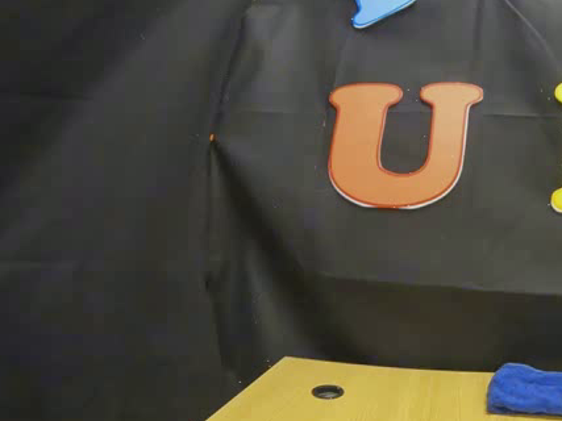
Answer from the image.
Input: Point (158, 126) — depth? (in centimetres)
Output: Its depth is about 84.3 centimetres.
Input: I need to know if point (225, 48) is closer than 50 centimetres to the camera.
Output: no
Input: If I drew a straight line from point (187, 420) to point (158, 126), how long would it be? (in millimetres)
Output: Best guess: 668 millimetres.
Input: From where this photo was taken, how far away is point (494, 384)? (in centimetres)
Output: 52.1 centimetres.
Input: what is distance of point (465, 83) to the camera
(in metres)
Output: About 0.747 metres.
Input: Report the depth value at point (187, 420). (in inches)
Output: Somewhere near 31.7 inches.
